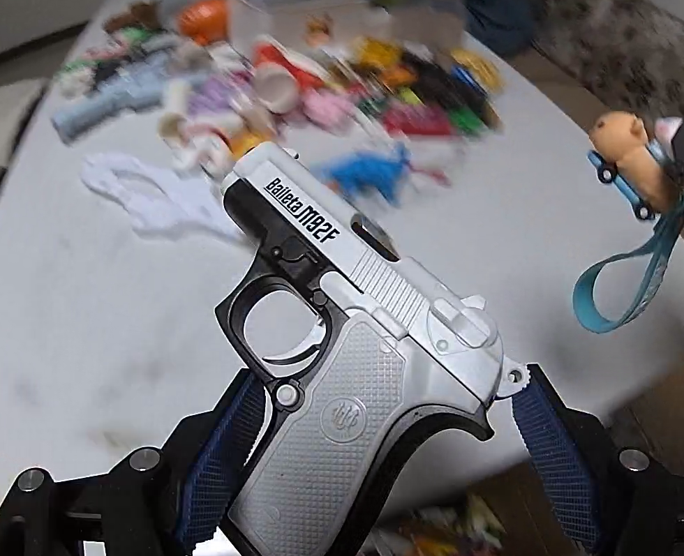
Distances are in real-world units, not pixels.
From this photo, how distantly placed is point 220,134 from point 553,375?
0.38 meters

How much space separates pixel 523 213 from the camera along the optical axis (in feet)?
1.32

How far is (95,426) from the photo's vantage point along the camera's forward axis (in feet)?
0.84

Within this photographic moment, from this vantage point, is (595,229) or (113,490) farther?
(595,229)

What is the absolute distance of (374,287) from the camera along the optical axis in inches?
4.37

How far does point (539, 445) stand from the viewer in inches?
3.72

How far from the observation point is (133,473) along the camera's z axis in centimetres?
7.4

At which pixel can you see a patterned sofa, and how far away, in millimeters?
[668,81], 1036 millimeters

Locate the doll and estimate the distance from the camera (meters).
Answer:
[626,151], 0.135 meters

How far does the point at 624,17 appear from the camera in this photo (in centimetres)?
112.9

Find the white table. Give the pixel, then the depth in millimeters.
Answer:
(109,318), 312 millimeters

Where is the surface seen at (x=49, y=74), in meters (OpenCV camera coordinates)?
(-1.980, -1.294, 2.110)

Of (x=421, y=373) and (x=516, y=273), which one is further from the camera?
(x=516, y=273)

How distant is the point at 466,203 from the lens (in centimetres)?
40.8

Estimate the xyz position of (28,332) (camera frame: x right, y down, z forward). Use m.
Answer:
(-0.273, 0.048, 0.297)

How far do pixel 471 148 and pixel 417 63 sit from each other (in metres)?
0.14

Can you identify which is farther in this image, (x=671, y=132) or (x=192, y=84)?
(x=192, y=84)

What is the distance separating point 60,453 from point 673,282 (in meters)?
0.58

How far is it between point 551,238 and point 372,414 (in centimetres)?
35.5

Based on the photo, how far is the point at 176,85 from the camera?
0.47 meters
